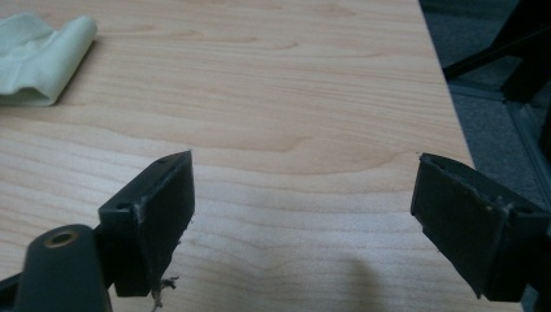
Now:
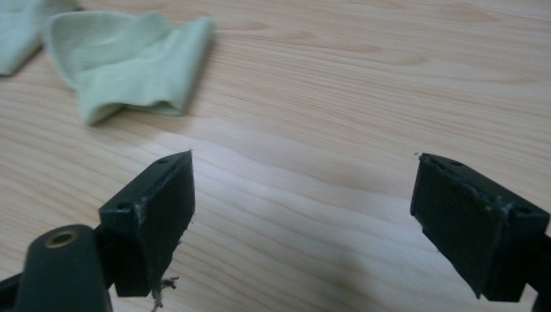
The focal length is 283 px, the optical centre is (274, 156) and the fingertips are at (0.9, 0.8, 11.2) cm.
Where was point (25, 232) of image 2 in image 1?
out of view
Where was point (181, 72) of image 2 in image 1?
[53, 62]
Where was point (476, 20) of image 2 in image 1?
[338, 14]
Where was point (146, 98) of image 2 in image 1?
[8, 85]
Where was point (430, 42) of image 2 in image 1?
[301, 31]
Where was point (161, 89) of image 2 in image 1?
[26, 76]
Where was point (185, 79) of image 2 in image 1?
[57, 69]
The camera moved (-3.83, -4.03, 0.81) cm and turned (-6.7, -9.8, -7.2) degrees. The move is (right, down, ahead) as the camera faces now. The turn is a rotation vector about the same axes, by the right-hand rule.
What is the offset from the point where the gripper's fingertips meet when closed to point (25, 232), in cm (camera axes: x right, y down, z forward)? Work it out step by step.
Match in image 1: out of view, so can't triangulate
Depth by eye ~ 13.9 cm
Right of the camera ~ -12.4 cm
Down from the camera ~ 3.7 cm
From the fingertips = (right, down, depth) - fingertips = (-12.4, 3.7, 13.9) - (0.9, 0.8, 11.2) = (-13.3, 2.9, 2.7) cm
Between the fingers? no
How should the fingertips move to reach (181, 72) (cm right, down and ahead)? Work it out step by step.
Match in image 1: (53, 62)
Lens distortion: small
Without the rotation = (53, 62) rotated by (6.7, 9.8, 7.2) degrees = (128, 13)
Shift in y = 13 - 72 = -59 px
Pixels from centre = 13 - 156 = -143 px
Depth = (focal length * move down - pixels from centre * move ahead) / shift = (283 * (-4.03) - (-143) * 0.81) / (-59) = (-1140.49 - (-115.83)) / (-59) = -1024.66 / (-59) = 17.4 cm
Right of the camera = (x - centre x) * depth / focal length = (181 - 274) * 17.4 / 283 = -5.7 cm
Down from the camera = (y - centre y) * depth / focal length = (72 - 156) * 17.4 / 283 = -5.2 cm
From the fingertips = (right, down, depth) - fingertips = (-5.7, -5.2, 17.4) - (0.9, 0.8, 11.2) = (-6.6, -6.0, 6.2) cm
Between the fingers? no
